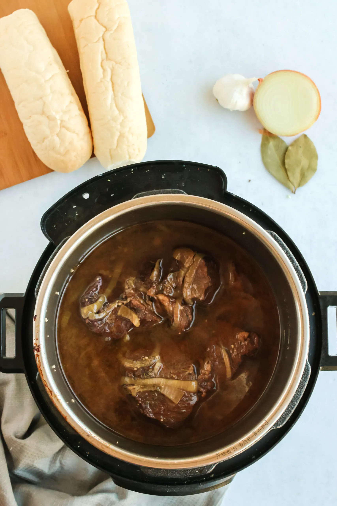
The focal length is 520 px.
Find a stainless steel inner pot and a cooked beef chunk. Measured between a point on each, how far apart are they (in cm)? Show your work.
Stainless steel inner pot: at (286, 309), depth ≈ 46.7 cm
Cooked beef chunk: at (152, 296), depth ≈ 48.8 cm
Gap in the image plane ≈ 12.2 cm
Depth gap = 48.8 − 46.7 = 2.1 cm
Straight-line distance = √(gap in the image plane² + depth gap²) = √(12.2² + 2.1²) = 12.4 cm
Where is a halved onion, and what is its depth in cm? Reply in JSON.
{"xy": [287, 102], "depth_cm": 57.8}
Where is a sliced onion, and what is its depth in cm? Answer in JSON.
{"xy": [162, 383], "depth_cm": 48.2}
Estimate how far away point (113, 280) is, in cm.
49.1
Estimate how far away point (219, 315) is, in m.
0.49
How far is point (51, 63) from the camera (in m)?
0.54
